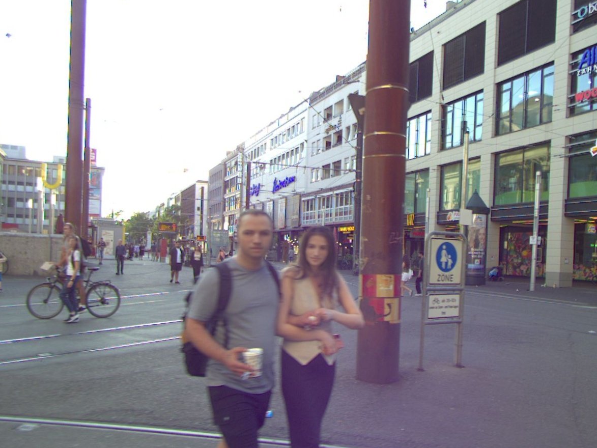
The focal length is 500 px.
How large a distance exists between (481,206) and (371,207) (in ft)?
83.9

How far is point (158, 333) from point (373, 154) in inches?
188

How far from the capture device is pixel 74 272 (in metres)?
9.74

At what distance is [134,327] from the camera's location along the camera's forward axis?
8828 millimetres

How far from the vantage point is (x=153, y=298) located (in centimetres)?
1319

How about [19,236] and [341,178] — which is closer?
[19,236]

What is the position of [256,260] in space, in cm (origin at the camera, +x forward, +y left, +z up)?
(250, 21, -18)

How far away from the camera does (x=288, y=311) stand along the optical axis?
2.76 m

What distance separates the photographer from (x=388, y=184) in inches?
223

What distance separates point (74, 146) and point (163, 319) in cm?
897

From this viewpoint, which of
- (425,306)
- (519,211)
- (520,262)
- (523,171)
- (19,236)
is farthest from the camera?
(523,171)

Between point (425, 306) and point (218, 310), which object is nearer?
point (218, 310)

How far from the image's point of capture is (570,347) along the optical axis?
8256 millimetres

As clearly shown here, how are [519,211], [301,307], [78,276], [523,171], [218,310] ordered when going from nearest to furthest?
[218,310]
[301,307]
[78,276]
[519,211]
[523,171]

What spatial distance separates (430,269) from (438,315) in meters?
0.58

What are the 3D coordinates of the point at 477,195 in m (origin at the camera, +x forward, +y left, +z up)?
(29.55, -10.54, 1.62)

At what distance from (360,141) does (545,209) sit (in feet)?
86.3

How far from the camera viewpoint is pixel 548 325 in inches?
448

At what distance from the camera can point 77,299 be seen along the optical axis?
9.79m

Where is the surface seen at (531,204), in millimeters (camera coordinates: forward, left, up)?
(29720, -13802, 1115)

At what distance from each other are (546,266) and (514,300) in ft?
41.4

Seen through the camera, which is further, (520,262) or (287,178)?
(287,178)

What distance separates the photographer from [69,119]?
1633 cm
